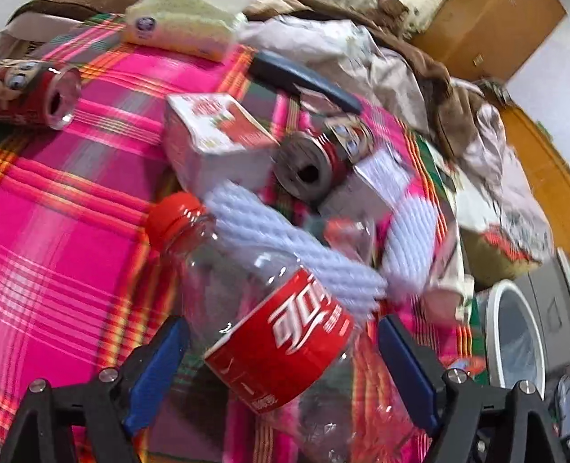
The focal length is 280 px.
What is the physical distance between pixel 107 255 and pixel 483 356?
332 mm

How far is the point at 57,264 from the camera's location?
0.105m

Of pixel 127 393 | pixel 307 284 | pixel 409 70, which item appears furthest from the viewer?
pixel 409 70

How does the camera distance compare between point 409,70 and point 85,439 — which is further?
point 409,70

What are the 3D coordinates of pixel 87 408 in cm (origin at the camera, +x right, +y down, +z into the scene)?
(-5.4, 4.8, 4.9)

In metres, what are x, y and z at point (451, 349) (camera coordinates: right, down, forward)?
(0.147, 0.101, 0.195)

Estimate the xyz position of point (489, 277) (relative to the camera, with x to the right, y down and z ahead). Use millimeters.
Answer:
(718, 151, 768)

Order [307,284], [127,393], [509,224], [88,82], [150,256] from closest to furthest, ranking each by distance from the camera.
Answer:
[127,393] → [307,284] → [150,256] → [88,82] → [509,224]

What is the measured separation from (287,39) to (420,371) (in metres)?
0.546

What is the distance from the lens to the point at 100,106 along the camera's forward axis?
167mm

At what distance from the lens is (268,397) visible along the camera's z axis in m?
0.085

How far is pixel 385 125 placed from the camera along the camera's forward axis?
36.0 centimetres

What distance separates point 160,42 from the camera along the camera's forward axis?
233 mm

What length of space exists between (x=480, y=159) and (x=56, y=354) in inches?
43.66

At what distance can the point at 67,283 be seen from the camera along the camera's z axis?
104 millimetres

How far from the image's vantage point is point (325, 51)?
1.595 feet

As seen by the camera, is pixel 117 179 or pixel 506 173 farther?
pixel 506 173

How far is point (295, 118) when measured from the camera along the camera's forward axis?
26.3 cm

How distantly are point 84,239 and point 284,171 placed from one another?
13.7 centimetres

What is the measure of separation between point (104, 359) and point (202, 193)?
98 mm

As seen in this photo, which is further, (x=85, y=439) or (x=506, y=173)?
(x=506, y=173)

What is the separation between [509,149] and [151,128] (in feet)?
5.401

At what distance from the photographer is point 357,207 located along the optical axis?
0.177m
